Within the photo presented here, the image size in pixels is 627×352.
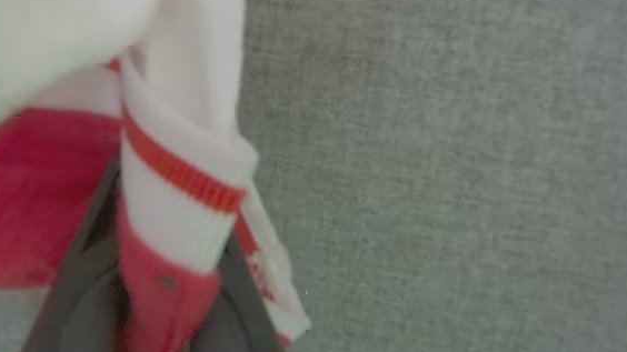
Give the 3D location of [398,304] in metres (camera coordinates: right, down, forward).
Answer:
(0.016, 0.025, 0.124)

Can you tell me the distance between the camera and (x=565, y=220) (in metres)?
0.125

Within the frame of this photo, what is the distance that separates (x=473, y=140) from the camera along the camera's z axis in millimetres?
118

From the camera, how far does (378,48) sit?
0.110 m

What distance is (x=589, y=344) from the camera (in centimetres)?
13.2

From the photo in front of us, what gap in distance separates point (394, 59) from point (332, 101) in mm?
14

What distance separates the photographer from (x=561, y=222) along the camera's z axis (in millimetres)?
124

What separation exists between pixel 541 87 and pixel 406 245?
40 millimetres

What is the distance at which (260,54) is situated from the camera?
10.6 cm

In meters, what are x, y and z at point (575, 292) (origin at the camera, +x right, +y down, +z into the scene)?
(0.050, 0.022, 0.129)

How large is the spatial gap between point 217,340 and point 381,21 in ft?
0.225

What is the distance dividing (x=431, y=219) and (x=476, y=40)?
0.036 m

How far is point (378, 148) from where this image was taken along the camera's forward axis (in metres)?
0.115

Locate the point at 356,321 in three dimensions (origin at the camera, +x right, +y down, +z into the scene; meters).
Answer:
(0.008, 0.029, 0.123)

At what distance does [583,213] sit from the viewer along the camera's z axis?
12.5 centimetres

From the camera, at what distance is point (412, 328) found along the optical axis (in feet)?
0.411
